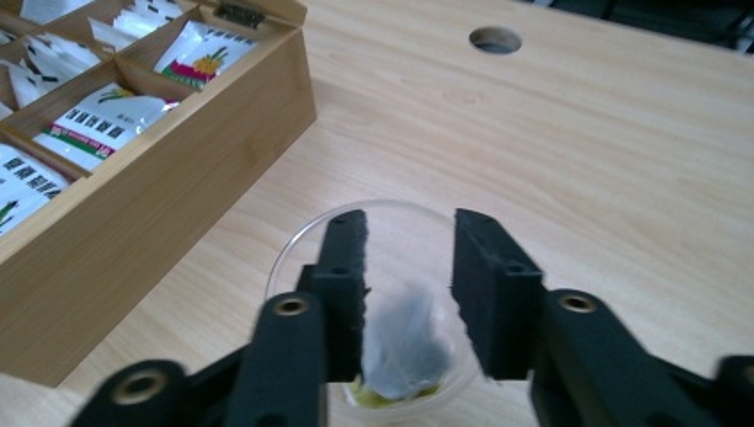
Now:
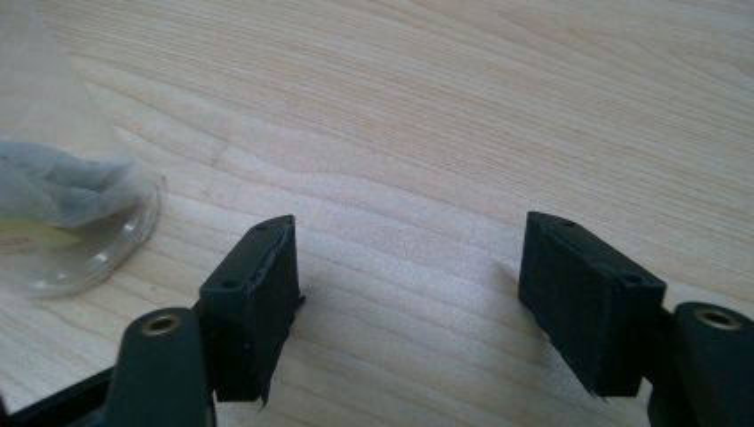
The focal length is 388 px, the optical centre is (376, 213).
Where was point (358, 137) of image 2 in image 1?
hidden
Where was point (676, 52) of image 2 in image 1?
out of view
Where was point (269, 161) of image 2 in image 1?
hidden
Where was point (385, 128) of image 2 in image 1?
hidden
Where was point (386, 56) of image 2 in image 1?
[555, 255]
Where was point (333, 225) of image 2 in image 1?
hidden
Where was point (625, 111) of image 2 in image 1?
[730, 321]
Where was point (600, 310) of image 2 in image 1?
on the gripper
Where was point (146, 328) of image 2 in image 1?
on the gripper
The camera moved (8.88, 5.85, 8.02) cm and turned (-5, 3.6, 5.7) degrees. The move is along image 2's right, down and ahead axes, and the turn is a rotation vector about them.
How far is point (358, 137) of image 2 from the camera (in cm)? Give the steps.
In image 1: hidden, so can't triangulate
Depth by eye: about 13.5 cm
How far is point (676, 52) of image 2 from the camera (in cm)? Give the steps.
In image 1: out of view, so can't triangulate
Depth by eye: about 15.7 cm
